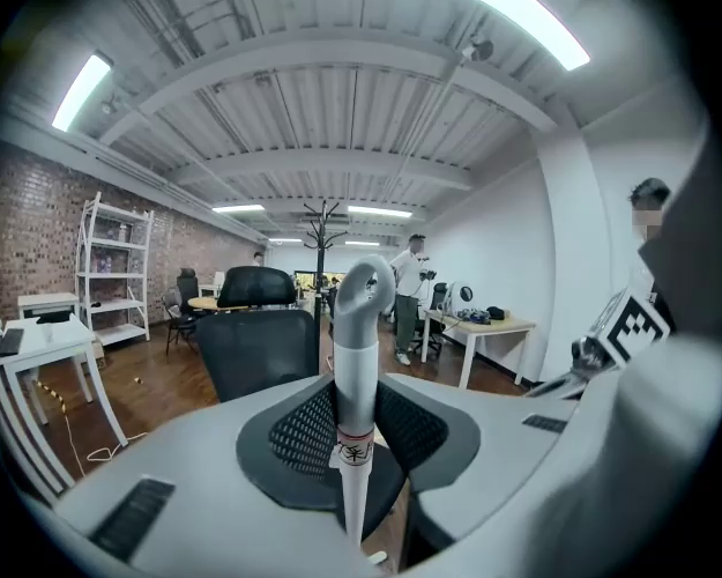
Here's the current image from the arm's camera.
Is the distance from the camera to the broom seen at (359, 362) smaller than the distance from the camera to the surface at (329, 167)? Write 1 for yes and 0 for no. 1
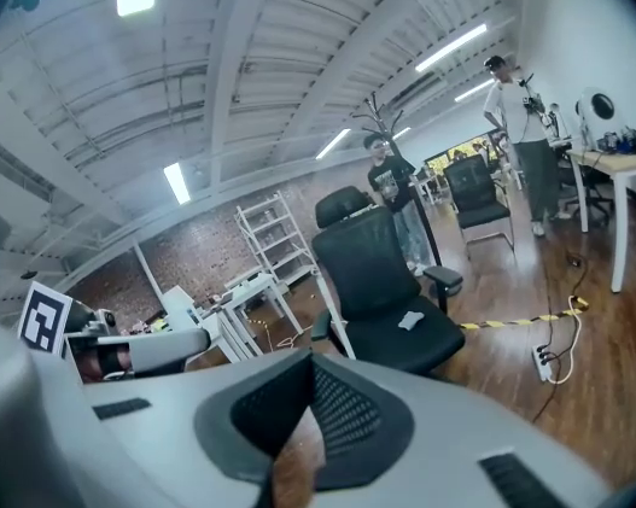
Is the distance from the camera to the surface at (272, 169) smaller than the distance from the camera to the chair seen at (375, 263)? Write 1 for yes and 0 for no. 0
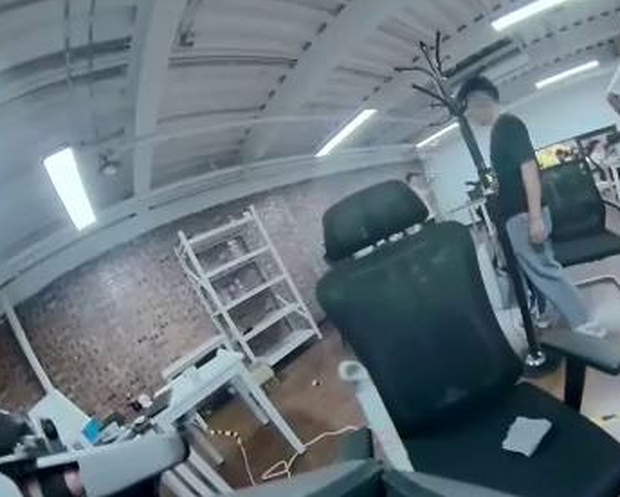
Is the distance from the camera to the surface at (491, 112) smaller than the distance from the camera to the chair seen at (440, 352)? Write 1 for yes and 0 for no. 0
